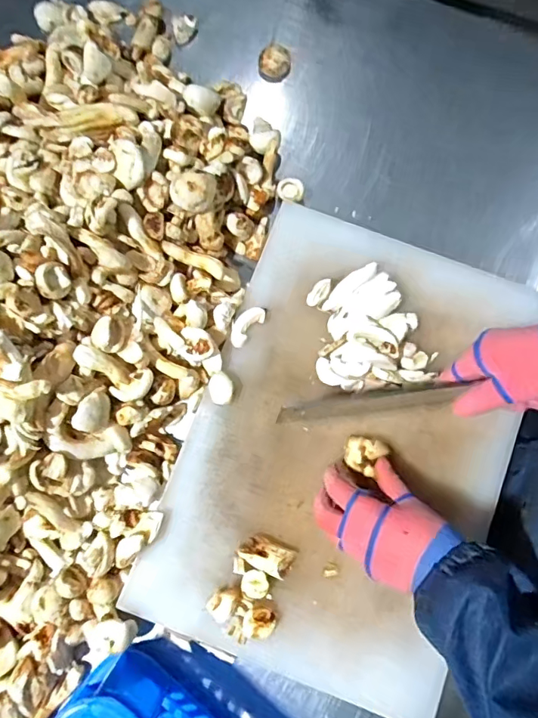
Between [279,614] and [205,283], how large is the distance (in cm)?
33.3

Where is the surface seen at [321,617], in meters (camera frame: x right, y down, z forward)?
(0.052, 0.254, 0.463)

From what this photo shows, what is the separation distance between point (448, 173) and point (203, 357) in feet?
1.304

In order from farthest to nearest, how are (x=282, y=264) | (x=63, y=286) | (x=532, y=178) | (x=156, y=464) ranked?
(x=532, y=178), (x=282, y=264), (x=156, y=464), (x=63, y=286)

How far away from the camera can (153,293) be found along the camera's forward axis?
0.481 metres

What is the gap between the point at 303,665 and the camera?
1.488 ft

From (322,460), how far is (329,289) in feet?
0.594

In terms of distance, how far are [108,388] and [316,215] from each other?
0.294m

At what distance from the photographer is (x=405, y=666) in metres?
0.453

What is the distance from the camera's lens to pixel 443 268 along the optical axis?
52.3 centimetres

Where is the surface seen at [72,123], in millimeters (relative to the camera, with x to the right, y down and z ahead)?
(-200, -239, 480)

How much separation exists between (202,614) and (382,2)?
763 millimetres

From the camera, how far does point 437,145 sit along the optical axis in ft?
1.978

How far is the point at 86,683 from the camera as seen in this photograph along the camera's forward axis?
45.7 cm

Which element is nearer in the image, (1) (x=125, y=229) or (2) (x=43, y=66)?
(1) (x=125, y=229)

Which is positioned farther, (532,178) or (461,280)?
(532,178)

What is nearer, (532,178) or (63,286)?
(63,286)

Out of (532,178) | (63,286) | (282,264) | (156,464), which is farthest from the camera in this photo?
(532,178)

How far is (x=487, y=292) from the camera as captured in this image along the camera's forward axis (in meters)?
0.517

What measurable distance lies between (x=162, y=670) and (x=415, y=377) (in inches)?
15.19

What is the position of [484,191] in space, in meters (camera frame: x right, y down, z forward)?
(0.271, -0.210, 0.593)

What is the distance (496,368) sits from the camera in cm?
39.2

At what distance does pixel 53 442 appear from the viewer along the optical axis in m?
0.446
